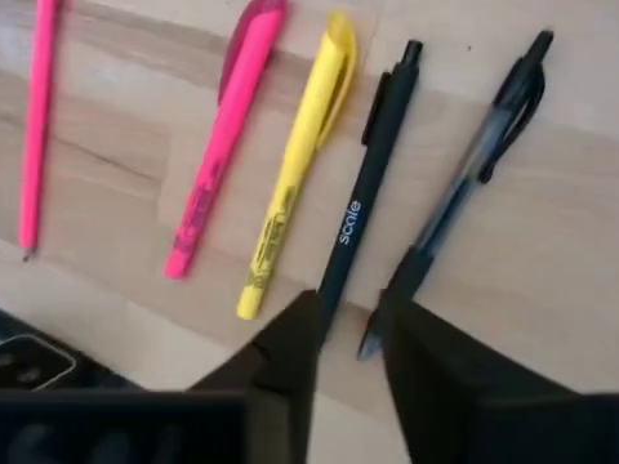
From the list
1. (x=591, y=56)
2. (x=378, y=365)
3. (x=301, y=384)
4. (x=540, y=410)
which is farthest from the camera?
(x=378, y=365)

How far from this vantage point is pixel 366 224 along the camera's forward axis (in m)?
0.18

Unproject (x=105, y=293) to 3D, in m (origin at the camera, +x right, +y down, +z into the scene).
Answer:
(-0.109, 0.033, 0.222)

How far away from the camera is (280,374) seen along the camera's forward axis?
6.3cm

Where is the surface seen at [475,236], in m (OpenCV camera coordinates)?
(0.066, 0.002, 0.167)

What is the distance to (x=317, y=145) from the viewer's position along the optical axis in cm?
17.5

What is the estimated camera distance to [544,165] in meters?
0.16

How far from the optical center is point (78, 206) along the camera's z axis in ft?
0.72

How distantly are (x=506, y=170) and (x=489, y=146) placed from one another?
0.01 m

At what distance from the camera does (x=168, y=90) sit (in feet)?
0.65

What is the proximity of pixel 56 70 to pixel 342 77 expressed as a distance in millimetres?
151

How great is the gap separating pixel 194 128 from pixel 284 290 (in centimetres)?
8.7

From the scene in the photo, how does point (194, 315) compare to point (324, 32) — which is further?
point (194, 315)

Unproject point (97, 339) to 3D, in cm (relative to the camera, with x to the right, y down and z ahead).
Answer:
(-11.7, 5.9, 22.7)

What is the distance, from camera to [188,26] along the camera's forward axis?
19.0 centimetres

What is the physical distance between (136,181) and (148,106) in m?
0.04

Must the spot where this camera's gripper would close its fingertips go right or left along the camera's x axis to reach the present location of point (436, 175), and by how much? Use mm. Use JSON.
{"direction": "right", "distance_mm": 41}

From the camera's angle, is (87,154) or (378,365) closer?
(378,365)

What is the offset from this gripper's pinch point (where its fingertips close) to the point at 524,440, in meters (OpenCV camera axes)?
(0.013, 0.004, -0.064)

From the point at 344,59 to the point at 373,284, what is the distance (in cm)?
9.4

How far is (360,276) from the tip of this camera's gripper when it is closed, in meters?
0.07

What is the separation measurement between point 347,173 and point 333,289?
50mm

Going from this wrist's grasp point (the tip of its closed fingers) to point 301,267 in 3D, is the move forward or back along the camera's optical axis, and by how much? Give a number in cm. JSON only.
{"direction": "forward", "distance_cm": 8.0}

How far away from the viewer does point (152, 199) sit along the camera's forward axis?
0.677 ft

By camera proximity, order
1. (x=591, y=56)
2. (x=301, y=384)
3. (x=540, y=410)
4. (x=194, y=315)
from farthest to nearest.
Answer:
(x=194, y=315) > (x=591, y=56) > (x=301, y=384) > (x=540, y=410)

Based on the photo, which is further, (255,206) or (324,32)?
(255,206)

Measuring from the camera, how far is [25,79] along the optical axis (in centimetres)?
22.0
